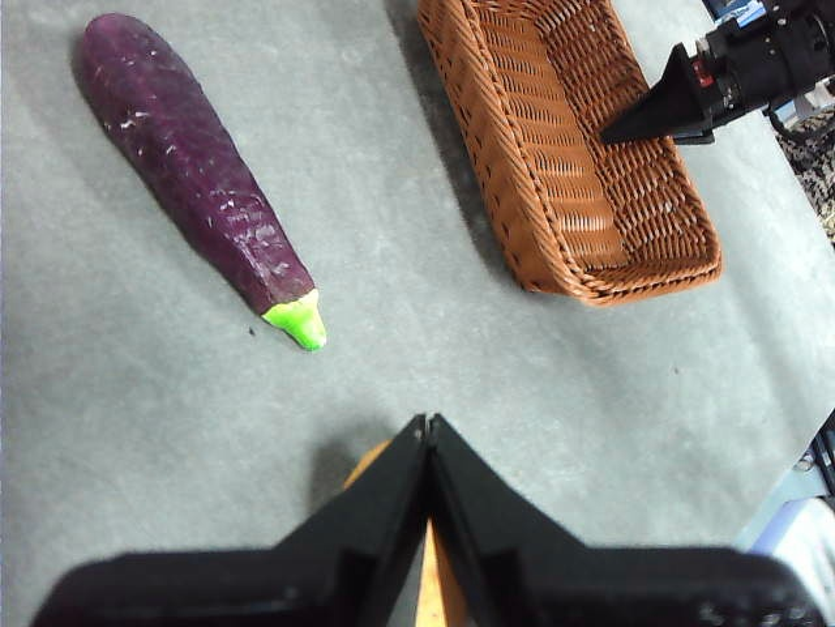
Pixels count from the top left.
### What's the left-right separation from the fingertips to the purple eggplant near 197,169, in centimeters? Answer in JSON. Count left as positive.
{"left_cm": 9.7}

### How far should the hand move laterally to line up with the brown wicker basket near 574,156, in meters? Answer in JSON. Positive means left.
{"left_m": -0.120}

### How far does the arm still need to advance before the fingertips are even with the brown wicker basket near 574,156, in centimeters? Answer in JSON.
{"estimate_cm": 38.4}

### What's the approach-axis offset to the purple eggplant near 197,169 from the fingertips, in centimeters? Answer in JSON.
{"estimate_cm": 14.1}

